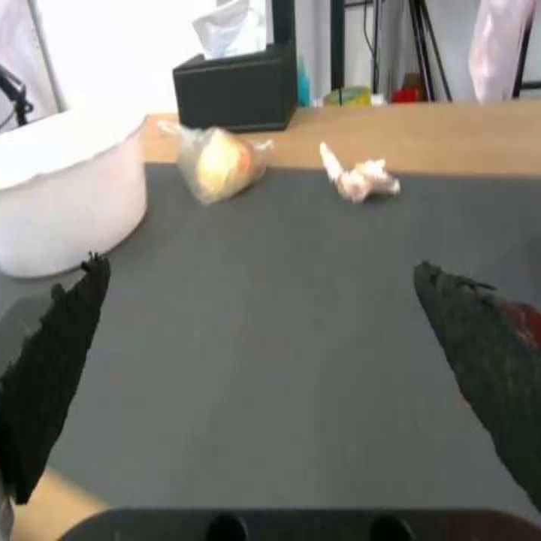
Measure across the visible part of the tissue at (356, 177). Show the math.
Physical span ~ 8.5 cm
Opposite edges: (324, 168), (399, 190)
Span in the image = sqrt((399 - 324)**2 + (190 - 168)**2) = 78 px
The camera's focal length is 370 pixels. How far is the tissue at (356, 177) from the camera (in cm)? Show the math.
Distance = focal length * physical span / span in the image = 370 * 8.5 / 78 = 40.3 cm
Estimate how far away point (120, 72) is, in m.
0.898
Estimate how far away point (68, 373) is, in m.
0.097
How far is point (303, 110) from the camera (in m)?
0.705
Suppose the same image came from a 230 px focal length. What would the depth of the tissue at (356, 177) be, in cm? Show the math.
Distance = focal length * physical span / span in the image = 230 * 8.5 / 78 = 25.1 cm
